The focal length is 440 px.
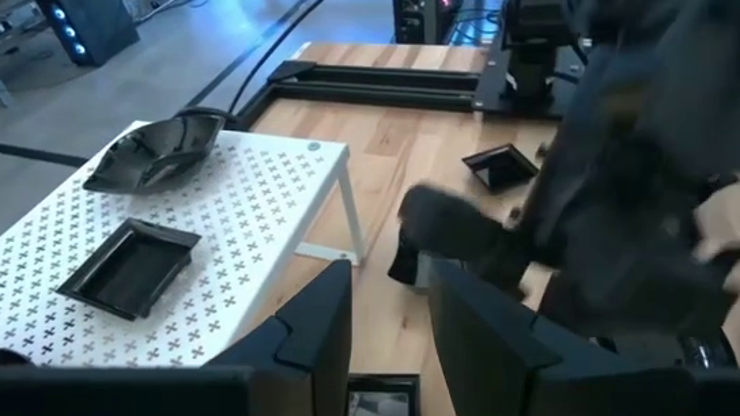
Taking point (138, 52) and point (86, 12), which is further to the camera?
point (138, 52)

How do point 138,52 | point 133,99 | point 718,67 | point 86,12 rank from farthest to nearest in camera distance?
point 138,52, point 86,12, point 133,99, point 718,67

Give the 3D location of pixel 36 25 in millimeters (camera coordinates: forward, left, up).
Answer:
(3196, 2532, 1387)

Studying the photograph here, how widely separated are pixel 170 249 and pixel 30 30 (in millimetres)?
4104

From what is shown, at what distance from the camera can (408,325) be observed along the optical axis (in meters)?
0.375

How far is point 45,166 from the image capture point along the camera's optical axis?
84.46 inches

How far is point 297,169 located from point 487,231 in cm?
15.0

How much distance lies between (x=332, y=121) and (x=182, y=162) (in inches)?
12.68

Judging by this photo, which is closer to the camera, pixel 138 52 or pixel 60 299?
pixel 60 299

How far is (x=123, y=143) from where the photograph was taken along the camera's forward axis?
333mm

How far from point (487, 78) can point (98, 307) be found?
0.527 m

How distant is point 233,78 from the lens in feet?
8.544

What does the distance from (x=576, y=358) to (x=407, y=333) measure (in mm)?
319

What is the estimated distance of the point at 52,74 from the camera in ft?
9.842

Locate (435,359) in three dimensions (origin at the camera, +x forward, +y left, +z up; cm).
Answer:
(35.1, -5.2, -12.0)

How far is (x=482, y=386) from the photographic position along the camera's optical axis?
0.076 metres

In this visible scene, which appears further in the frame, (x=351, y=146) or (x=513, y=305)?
(x=351, y=146)

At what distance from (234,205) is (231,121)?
13.16 inches

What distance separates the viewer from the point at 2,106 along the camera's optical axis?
2.719 m

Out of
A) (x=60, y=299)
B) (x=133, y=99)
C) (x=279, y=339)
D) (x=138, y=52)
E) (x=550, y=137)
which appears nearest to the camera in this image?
(x=279, y=339)

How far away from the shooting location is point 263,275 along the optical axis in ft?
0.834

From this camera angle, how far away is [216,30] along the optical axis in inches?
126.31

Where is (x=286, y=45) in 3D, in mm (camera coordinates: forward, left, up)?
(2861, 551, 1067)
